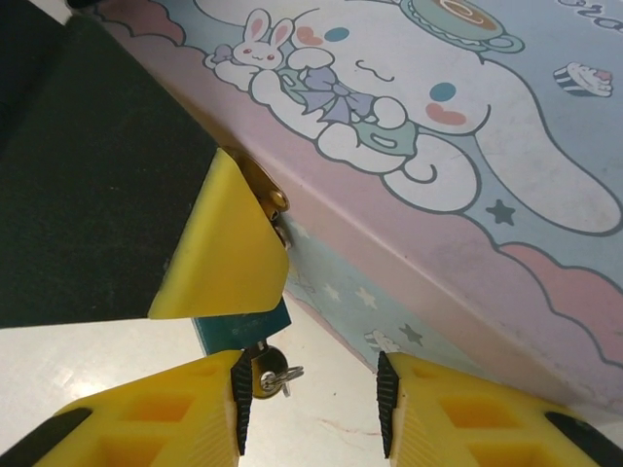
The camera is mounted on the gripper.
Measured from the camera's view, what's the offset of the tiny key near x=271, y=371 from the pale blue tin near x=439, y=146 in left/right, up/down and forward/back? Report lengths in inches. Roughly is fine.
Left by 2 inches, down by 2 inches and forward by 1 inch

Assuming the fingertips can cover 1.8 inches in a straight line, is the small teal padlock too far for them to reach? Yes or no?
No

